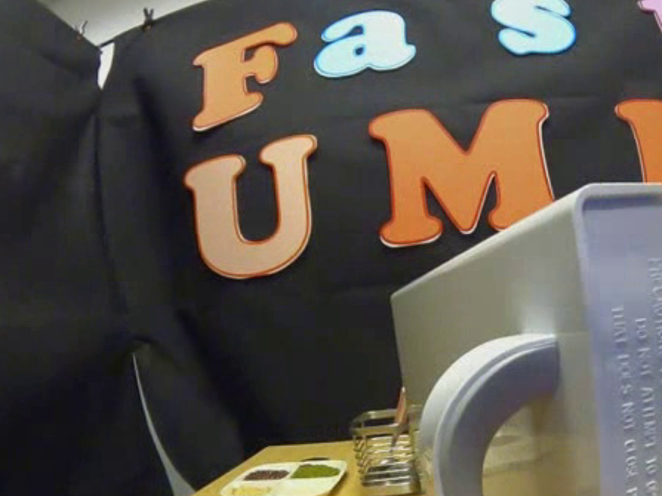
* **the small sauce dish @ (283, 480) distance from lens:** 62.4 cm
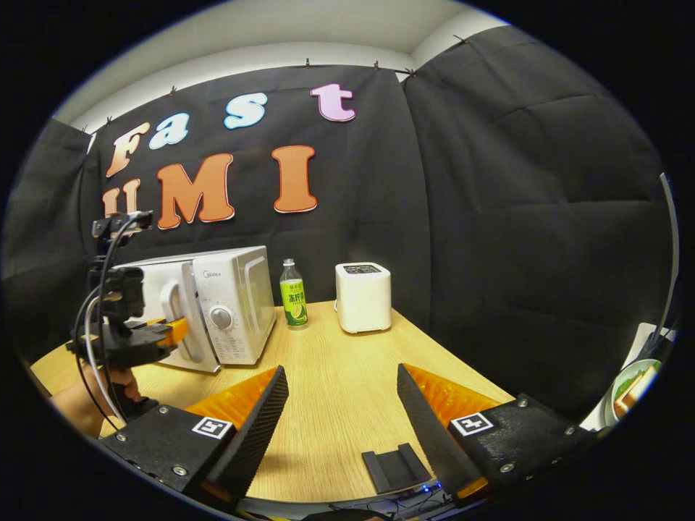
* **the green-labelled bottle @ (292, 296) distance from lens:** 56.7 cm
